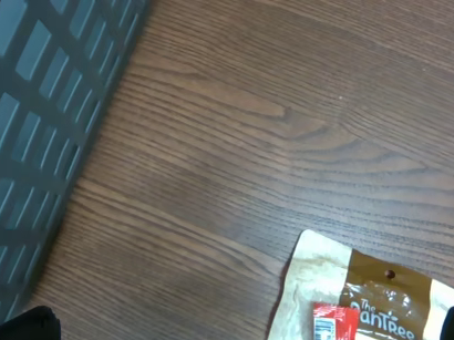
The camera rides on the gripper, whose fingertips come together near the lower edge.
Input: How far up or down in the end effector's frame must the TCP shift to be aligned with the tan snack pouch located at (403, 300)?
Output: 12.0 centimeters down
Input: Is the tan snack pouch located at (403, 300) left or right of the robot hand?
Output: right
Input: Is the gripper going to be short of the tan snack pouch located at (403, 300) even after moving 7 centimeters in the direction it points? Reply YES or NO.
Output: YES
